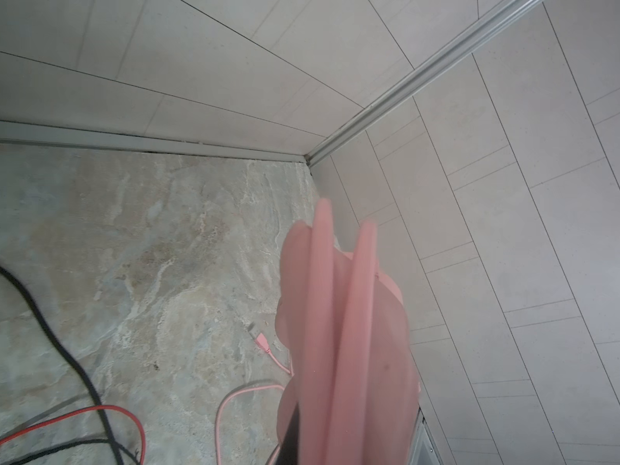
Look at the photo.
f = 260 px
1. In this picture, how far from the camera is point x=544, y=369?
It's 57.0 centimetres away.
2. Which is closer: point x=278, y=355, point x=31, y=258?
It looks like point x=31, y=258 is nearer.
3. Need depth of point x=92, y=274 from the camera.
Close to 30.0 centimetres.
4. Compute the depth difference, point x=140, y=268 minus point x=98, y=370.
By about 6.7 centimetres.
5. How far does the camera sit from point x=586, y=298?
51.5 centimetres.
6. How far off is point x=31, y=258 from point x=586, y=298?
Around 89.4 centimetres.
